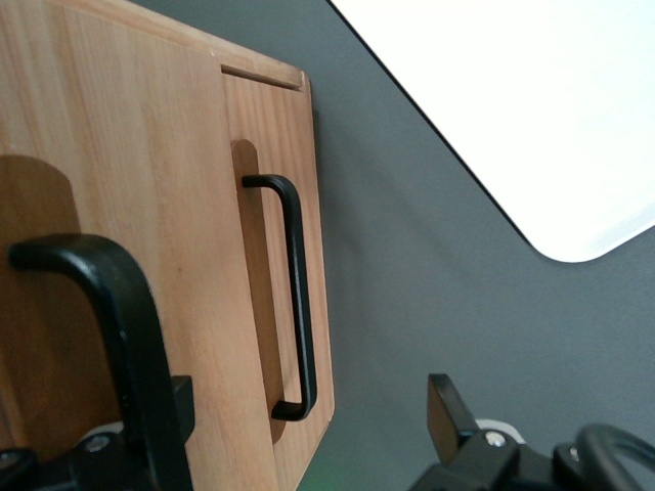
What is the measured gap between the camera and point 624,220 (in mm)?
289

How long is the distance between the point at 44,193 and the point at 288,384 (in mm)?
221

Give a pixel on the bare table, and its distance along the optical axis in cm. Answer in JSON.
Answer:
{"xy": [409, 275], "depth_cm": 36.0}

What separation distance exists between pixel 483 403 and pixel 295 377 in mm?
188

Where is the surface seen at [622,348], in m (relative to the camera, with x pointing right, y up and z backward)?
(0.235, -0.083, -0.315)

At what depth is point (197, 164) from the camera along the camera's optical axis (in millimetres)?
182

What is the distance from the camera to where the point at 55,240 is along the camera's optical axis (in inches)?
4.09

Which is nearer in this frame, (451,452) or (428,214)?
(451,452)

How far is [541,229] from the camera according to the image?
0.310m

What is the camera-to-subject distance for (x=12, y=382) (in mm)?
108

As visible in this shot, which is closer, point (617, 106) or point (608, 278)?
point (617, 106)

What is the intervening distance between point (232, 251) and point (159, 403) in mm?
109

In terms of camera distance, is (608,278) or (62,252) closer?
(62,252)

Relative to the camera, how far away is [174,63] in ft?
0.558

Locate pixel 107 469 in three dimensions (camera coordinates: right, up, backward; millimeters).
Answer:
(-49, -49, -86)

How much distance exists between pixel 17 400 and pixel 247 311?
0.386ft

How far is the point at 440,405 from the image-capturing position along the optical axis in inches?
4.64

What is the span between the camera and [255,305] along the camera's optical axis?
0.254 metres
